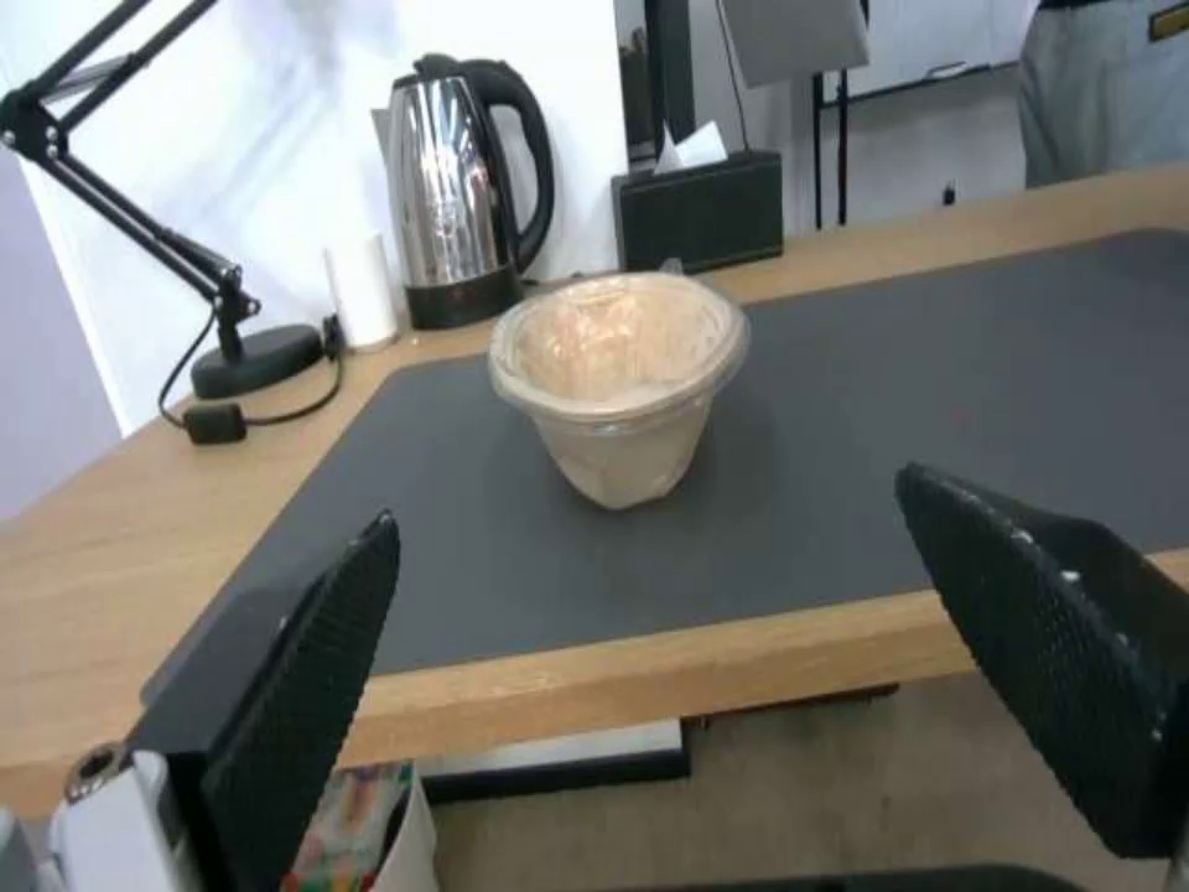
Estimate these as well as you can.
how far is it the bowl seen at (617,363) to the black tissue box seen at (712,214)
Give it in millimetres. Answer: 361 mm.
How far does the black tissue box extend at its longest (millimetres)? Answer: 202 mm.
